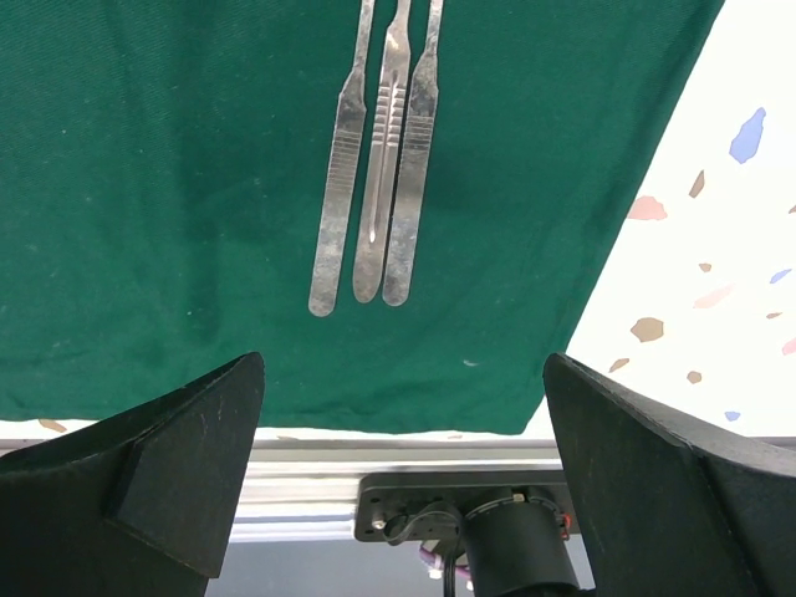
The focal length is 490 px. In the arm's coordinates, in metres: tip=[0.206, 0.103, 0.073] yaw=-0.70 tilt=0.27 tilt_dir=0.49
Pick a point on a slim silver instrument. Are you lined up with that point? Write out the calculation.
Slim silver instrument: at (350, 123)
Where the gripper would land: (389, 258)
Error right in the picture ≈ -0.012 m
Error up in the picture ≈ 0.055 m
Picture right, in the arm's axes = (cos(yaw), sin(yaw)) = (cos(-0.70), sin(-0.70)) = (0.765, -0.644)
Picture up, in the arm's axes = (-sin(yaw), cos(yaw)) = (0.644, 0.765)
Move = error right × picture right + error up × picture up = -0.012 × (0.765, -0.644) + 0.055 × (0.644, 0.765) = (0.026, 0.050) m
New position = tip + move = (0.206, 0.103) + (0.026, 0.050) = (0.232, 0.153) m
Length of the move = √(0.026² + 0.050²) = 0.056 m
Lined up (within 0.02 m)? 0.056 ≥ 0.02, so no
